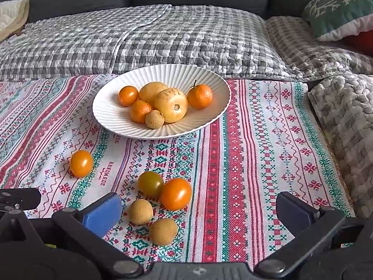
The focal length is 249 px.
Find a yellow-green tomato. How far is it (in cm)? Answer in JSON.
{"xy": [150, 184], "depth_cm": 26.8}
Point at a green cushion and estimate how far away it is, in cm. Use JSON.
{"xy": [357, 7], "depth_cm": 41.6}
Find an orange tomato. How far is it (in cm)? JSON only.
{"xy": [81, 163], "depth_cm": 29.0}
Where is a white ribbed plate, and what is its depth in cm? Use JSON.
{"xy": [107, 117], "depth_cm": 34.7}
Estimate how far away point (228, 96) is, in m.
0.368
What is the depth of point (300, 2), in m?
0.784
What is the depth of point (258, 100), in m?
0.424
